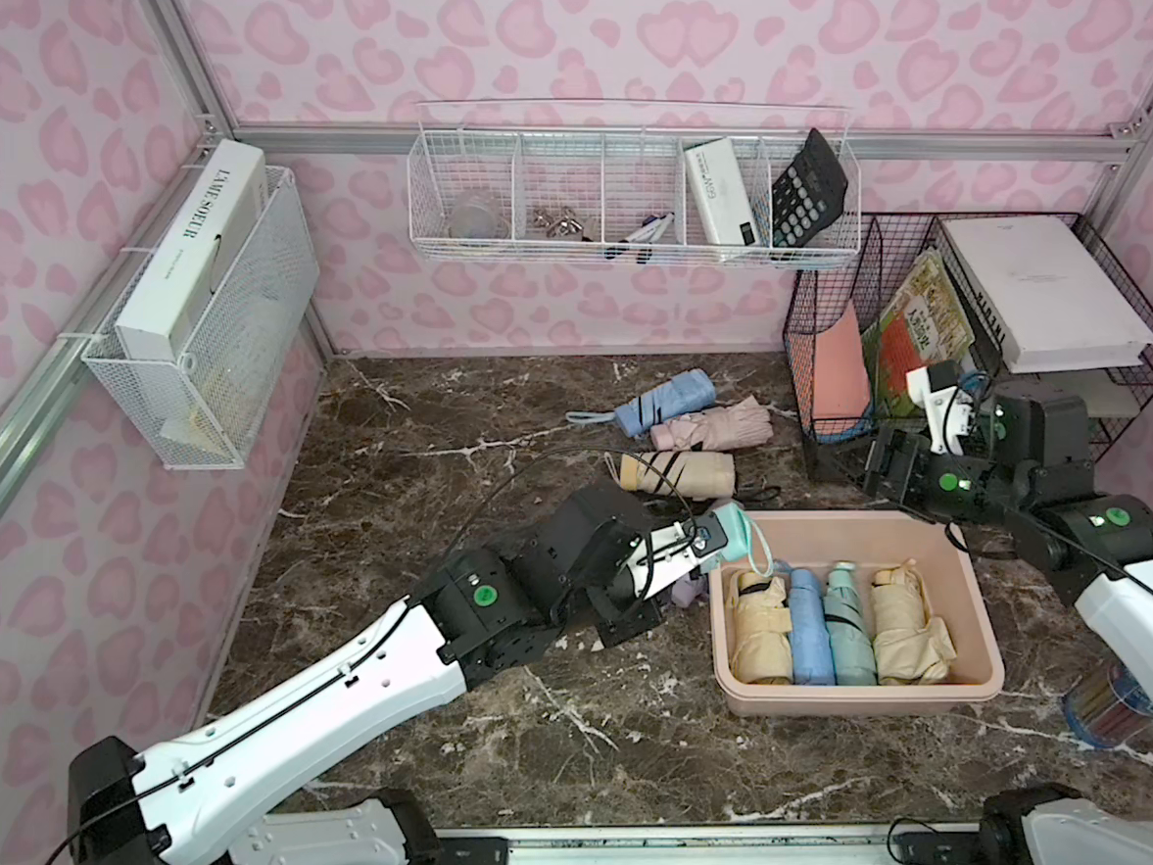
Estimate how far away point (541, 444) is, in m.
1.11
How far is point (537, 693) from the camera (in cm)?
87.6
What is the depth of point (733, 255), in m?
0.93
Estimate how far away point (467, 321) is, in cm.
123.1
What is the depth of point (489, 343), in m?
1.27
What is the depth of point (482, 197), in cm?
99.0
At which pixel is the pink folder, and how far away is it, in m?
(844, 379), 1.143 m
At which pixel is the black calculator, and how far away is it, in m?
(806, 196), 0.934 m
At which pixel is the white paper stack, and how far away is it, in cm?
(1049, 303), 95.2 cm
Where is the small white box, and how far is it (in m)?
(719, 179), 0.929 m
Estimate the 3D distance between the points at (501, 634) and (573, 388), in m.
0.73
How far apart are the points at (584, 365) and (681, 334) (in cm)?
17.6
